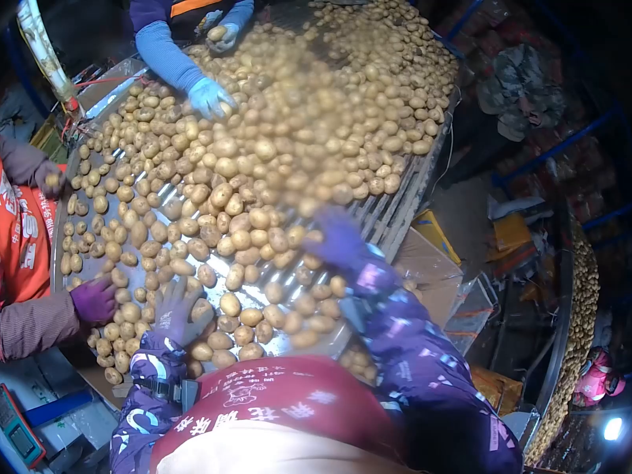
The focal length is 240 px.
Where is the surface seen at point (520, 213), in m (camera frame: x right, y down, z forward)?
(2.008, -0.233, 1.746)

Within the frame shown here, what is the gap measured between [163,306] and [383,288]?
41.4 cm

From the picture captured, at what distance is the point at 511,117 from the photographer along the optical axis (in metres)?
0.941

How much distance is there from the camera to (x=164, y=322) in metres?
0.366

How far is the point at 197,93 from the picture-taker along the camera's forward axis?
1.432ft

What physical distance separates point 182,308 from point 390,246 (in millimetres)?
488

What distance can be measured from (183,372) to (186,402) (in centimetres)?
5.7

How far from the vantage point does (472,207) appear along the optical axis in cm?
153.7

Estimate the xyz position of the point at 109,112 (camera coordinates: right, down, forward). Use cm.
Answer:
(-62.7, -38.7, 46.4)

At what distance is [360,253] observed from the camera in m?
0.420

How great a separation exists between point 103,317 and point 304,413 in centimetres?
46.5

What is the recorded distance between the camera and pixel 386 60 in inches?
25.97

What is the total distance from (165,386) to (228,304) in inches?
8.73

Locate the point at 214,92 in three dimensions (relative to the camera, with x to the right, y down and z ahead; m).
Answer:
(-0.229, -0.333, 0.451)

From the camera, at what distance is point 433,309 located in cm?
71.7

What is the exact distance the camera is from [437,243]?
0.767 metres

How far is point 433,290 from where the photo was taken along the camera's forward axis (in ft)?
2.315

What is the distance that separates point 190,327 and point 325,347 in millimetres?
277

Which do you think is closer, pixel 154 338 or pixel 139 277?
pixel 154 338
